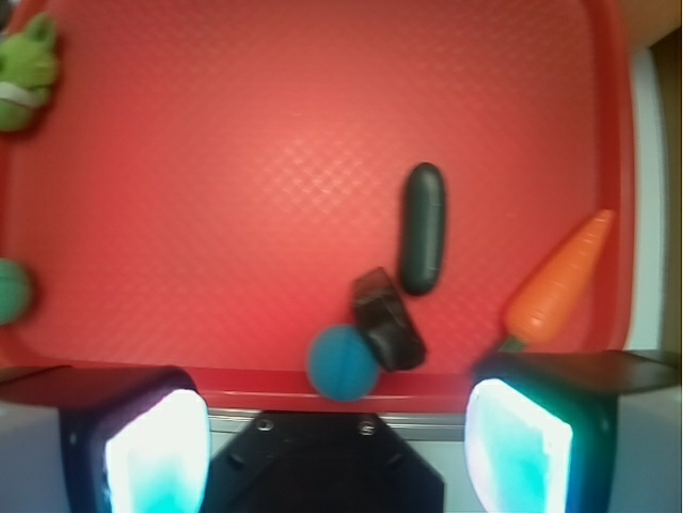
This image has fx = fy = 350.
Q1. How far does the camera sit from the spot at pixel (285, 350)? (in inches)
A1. 8.6in

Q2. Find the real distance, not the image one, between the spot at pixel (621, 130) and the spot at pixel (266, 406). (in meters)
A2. 0.279m

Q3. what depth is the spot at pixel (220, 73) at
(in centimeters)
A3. 21.7cm

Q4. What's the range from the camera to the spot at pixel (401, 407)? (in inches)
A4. 8.2in

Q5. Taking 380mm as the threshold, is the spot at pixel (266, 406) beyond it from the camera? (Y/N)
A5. N

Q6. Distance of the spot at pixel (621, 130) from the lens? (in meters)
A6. 0.203m

